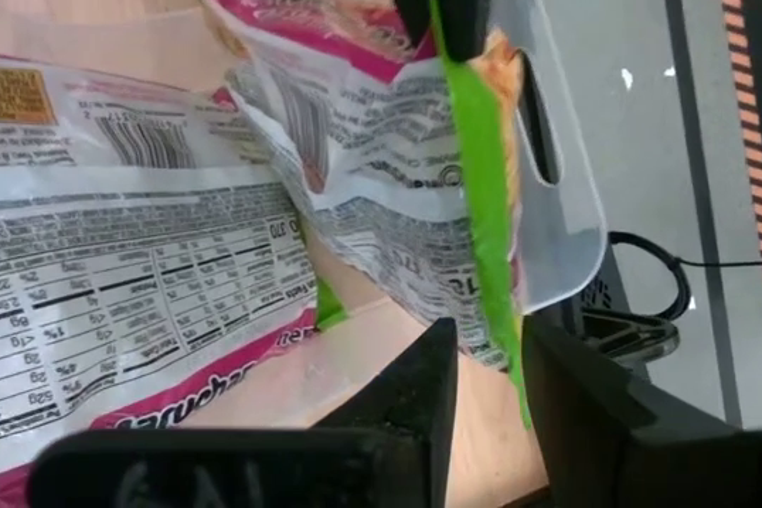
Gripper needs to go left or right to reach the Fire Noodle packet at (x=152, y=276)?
Left.
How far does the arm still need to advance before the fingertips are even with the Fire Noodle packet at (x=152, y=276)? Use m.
0.020 m.
